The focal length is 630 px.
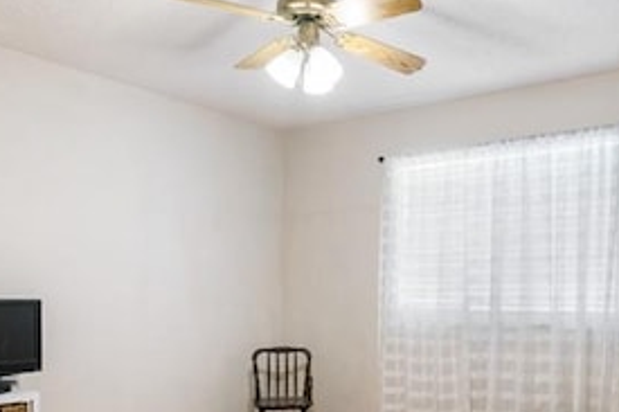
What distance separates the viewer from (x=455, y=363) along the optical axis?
3778 mm

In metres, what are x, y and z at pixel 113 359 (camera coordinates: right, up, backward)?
(-1.15, -0.95, -4.05)

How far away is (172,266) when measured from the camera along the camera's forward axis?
4400 mm

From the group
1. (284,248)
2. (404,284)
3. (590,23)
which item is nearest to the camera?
(590,23)

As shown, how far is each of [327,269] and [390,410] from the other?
1179 millimetres

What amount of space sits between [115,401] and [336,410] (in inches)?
56.6

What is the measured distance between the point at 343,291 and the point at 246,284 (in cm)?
72

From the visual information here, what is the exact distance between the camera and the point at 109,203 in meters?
4.16

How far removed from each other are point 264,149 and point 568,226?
243 cm

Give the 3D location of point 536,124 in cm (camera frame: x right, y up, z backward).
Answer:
(137, 48, -372)

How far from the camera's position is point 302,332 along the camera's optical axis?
479 centimetres

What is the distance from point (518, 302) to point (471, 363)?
0.49 meters

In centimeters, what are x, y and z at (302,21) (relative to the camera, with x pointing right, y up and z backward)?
(0, 68, -260)

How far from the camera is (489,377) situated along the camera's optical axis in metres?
3.60

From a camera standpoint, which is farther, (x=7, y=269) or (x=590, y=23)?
(x=7, y=269)

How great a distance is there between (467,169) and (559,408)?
1.57 meters

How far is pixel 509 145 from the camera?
3.78 metres

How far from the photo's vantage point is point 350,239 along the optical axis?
4.59 m

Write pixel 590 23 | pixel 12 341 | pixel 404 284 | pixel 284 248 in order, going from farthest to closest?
pixel 284 248, pixel 404 284, pixel 12 341, pixel 590 23

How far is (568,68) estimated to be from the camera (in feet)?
11.4

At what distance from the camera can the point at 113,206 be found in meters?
4.18

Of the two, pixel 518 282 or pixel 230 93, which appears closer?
pixel 518 282
